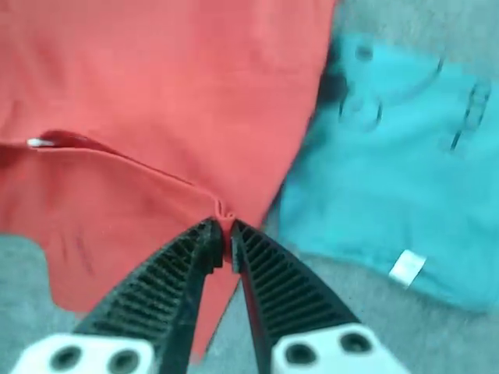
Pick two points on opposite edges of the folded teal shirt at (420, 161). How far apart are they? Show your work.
Actual size ≈ 13.9 cm
Edges: (381, 272), (456, 63)
Size in pixels = sqrt((456 - 381)^2 + (272 - 63)^2) = 222 px
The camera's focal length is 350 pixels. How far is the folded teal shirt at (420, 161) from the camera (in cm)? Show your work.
Distance from the camera = focal length * actual size / size in pixels = 350 * 13.9 / 222 = 21.9 cm
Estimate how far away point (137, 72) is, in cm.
21.4
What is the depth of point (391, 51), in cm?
21.4
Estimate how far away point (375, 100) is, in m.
0.22
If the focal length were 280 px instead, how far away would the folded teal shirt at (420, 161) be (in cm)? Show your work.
Distance from the camera = focal length * actual size / size in pixels = 280 * 13.9 / 222 = 17.5 cm
